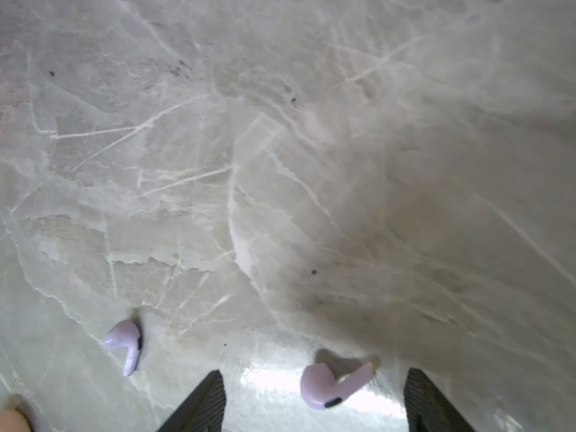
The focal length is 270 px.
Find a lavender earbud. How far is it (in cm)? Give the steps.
Position in the image: (124, 335)
Endpoints: (115, 325), (137, 362)
Size in the image = sqrt((137 - 115)**2 + (362 - 325)**2) = 43 px
Physical size ~ 2.5 cm
Distance from the camera = focal length * physical size / size in the image = 270 * 2.5 / 43 = 15.7 cm
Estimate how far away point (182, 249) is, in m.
0.15
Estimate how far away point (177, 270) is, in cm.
15.0
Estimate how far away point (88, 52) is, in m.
0.17
